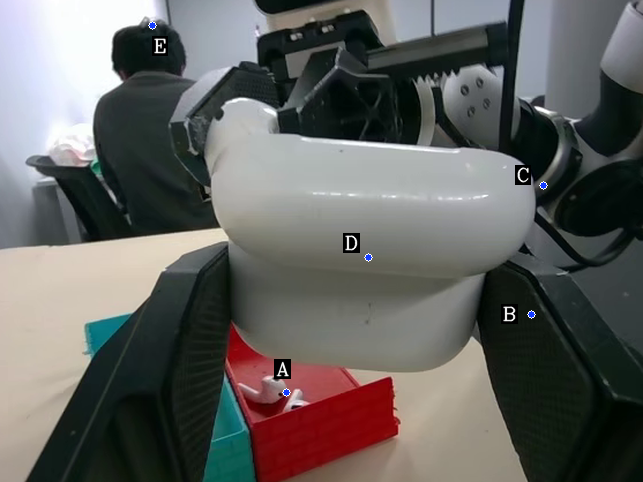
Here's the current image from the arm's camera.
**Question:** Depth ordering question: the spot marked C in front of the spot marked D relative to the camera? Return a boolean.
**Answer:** False

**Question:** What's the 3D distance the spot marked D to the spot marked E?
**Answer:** Taking depth into account, the spot marked D and the spot marked E are 1308 millimetres apart.

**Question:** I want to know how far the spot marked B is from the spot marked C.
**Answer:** The distance separating the spot marked B and the spot marked C is roughly 230 millimetres.

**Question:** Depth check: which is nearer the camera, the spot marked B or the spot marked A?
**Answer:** Comparing how far the spot marked B and the spot marked A are from the camera, the nearer is the spot marked B.

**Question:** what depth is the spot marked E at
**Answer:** The depth at the spot marked E is 1158 millimetres.

